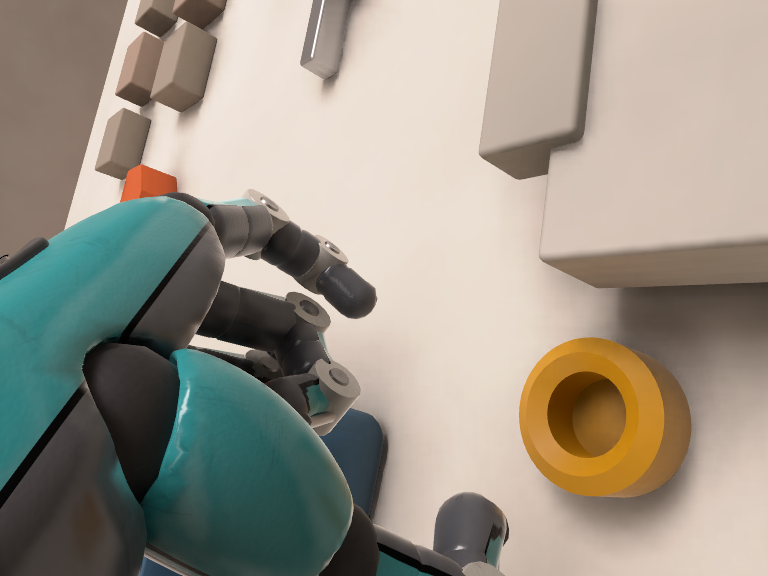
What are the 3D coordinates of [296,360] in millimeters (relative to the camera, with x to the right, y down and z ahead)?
(-16, 13, 105)

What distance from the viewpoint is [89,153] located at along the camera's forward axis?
72.8 centimetres

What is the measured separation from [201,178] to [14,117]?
2.73m

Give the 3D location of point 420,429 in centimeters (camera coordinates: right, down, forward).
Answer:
(1.3, 5.1, 21.3)

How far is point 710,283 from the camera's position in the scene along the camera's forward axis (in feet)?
0.46

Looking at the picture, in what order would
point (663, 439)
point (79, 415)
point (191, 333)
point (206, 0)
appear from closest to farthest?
point (79, 415) → point (191, 333) → point (663, 439) → point (206, 0)

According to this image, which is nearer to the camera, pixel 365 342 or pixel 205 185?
pixel 365 342

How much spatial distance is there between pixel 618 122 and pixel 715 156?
0.03 m

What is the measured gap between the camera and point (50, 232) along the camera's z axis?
268.2 cm

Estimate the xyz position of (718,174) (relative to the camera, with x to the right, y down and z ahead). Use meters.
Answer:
(0.067, -0.023, 0.117)

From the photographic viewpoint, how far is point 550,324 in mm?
184

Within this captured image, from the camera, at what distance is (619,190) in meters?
0.13

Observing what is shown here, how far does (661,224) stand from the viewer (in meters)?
0.12

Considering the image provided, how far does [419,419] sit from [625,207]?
11.4cm

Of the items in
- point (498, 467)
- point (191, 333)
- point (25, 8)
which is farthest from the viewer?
point (25, 8)

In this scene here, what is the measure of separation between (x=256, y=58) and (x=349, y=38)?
11.6 centimetres

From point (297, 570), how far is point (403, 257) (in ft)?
0.61

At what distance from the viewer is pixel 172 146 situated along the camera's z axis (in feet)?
1.64

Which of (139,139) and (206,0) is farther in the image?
(139,139)

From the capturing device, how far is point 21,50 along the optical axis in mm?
2630

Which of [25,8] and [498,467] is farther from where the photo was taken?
[25,8]

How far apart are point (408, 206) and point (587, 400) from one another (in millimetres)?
117

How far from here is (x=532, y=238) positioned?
0.20 metres
